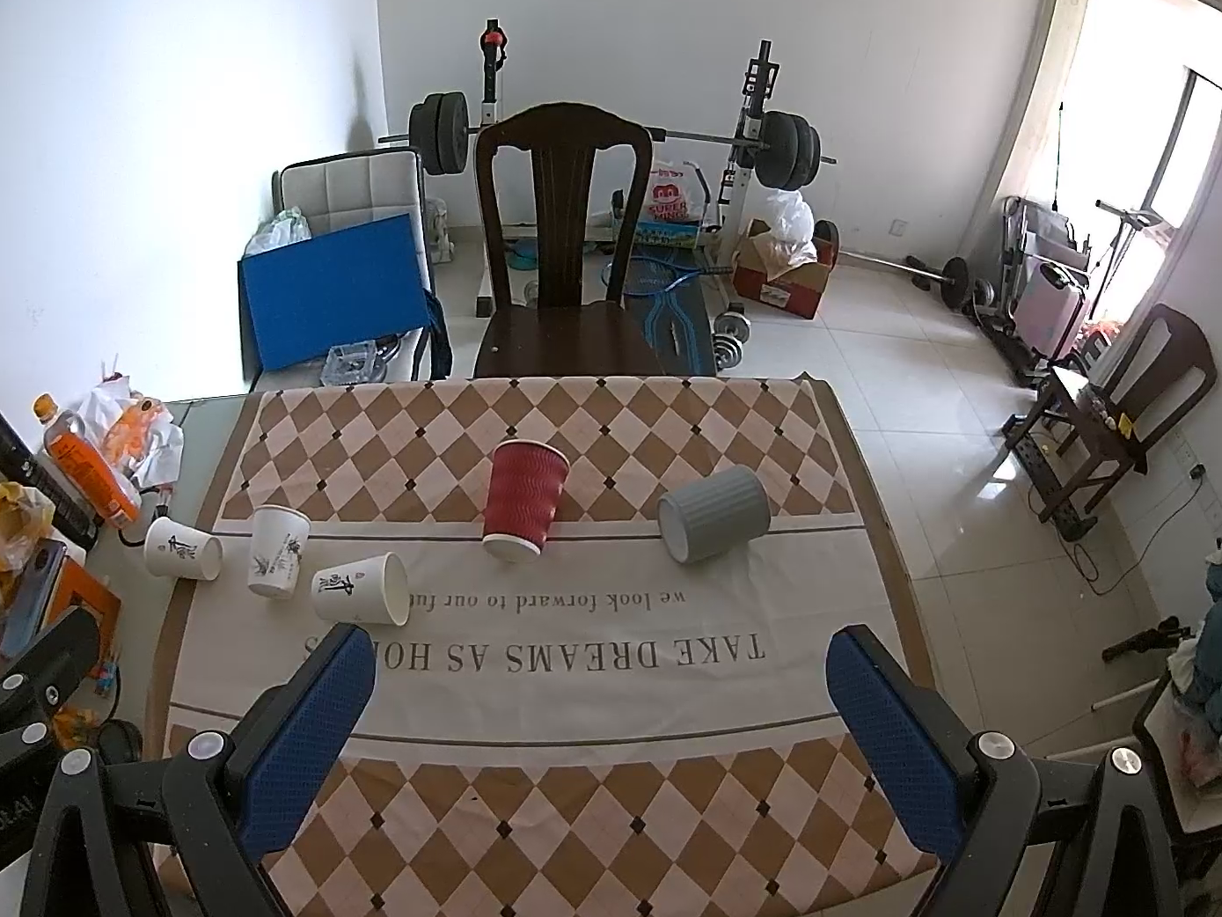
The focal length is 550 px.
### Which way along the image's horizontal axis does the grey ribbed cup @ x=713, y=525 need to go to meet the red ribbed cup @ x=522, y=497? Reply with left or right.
left

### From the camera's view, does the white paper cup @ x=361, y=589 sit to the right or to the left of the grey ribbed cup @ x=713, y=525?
left

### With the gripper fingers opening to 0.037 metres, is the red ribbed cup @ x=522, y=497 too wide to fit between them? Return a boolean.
true

